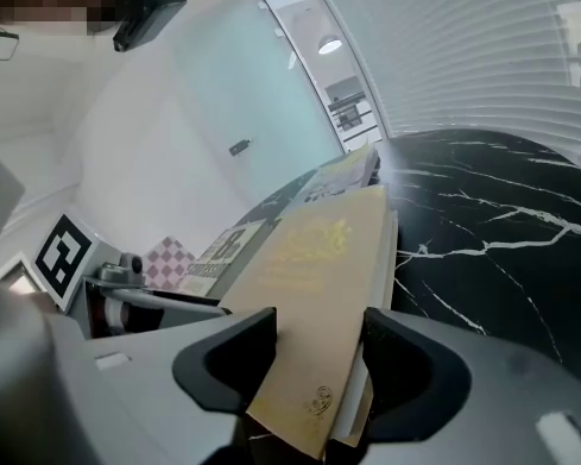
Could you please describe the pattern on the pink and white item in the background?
Checkered
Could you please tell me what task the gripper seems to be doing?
Grasping or placing a book
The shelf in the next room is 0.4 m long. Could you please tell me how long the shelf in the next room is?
0.4 m
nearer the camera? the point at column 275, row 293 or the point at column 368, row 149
the point at column 275, row 293
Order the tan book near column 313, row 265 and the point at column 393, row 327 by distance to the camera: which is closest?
the point at column 393, row 327
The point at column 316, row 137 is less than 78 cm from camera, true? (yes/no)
no
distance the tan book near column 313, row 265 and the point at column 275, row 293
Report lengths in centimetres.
about 3.3 cm
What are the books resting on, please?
A dark tabletop
